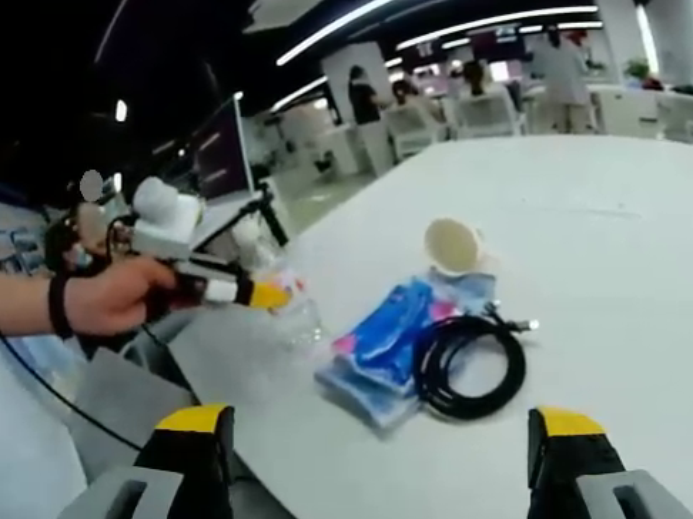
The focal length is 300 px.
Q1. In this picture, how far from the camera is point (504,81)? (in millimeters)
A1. Roughly 2487 millimeters.

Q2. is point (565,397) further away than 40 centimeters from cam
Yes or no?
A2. no

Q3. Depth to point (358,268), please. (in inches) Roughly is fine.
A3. 20 inches.

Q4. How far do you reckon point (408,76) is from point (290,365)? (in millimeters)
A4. That's roughly 3709 millimeters.

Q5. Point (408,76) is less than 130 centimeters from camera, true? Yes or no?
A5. no

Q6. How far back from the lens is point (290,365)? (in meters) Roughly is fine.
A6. 0.37 meters.

